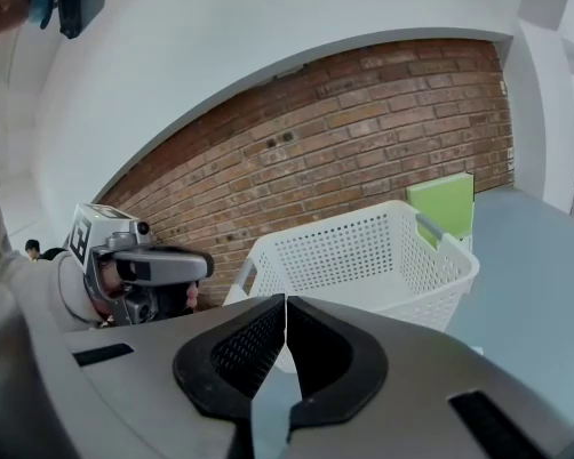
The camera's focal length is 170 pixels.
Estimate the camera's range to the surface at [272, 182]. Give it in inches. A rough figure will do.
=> 28 in
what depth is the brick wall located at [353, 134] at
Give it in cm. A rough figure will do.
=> 57 cm
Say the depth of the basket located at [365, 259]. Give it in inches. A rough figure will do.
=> 17 in
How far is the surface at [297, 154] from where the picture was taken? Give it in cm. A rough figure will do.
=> 65 cm
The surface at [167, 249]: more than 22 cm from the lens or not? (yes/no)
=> no
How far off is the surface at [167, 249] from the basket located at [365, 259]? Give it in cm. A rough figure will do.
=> 42 cm
